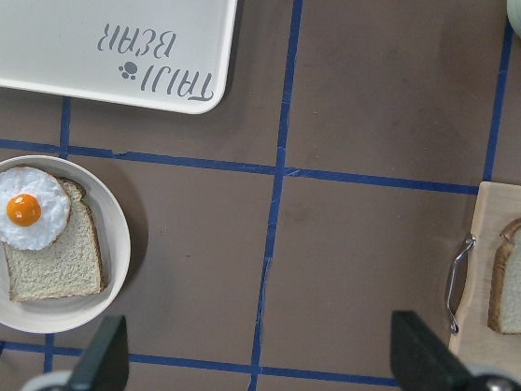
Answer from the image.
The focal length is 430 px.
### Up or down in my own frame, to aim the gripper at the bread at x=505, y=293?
You'd move down.

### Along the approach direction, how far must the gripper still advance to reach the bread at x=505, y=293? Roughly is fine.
Close to 309 mm.

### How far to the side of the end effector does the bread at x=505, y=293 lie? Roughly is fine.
It's 299 mm right.

